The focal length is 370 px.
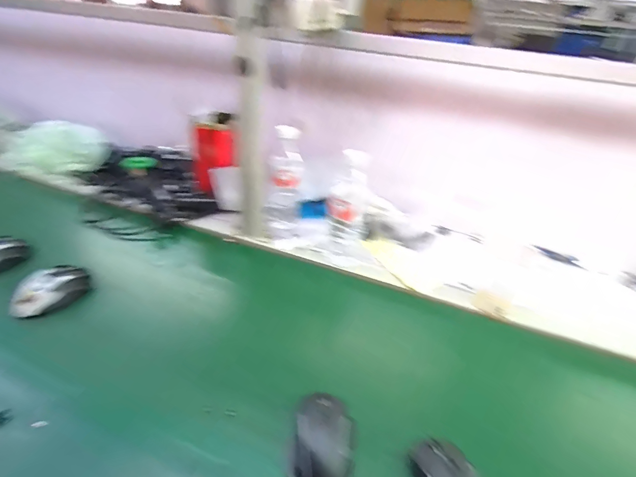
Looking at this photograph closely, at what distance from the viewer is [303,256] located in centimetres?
74.2

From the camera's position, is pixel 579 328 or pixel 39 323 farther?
pixel 579 328

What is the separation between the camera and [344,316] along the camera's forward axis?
0.894m

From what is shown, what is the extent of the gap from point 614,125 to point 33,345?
1.101 metres

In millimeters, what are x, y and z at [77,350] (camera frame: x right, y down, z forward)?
(-361, 169, 551)

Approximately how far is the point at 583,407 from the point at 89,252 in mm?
982

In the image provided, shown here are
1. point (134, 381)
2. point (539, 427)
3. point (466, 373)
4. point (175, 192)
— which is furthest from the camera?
point (175, 192)

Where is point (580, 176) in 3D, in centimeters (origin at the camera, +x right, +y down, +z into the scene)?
(58.3, -13.8, 81.2)

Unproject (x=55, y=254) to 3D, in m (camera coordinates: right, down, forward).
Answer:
(-0.498, 0.029, 0.695)

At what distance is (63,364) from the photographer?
532mm

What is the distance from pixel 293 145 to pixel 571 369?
2.337 ft

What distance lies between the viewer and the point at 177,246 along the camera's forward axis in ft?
2.574

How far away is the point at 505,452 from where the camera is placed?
2.409 ft

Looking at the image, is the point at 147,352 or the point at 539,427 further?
the point at 539,427

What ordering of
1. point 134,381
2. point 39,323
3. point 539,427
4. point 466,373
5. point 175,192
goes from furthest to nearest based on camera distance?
point 175,192 → point 466,373 → point 539,427 → point 134,381 → point 39,323

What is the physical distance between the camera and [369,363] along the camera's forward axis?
878 millimetres

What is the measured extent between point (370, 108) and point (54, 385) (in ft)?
2.507

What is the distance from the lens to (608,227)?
78.9 centimetres

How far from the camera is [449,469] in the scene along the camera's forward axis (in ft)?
1.279

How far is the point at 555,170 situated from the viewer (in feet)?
2.750

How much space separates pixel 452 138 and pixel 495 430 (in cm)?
66.0

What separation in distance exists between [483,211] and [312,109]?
1.636 ft

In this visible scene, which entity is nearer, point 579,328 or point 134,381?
point 134,381
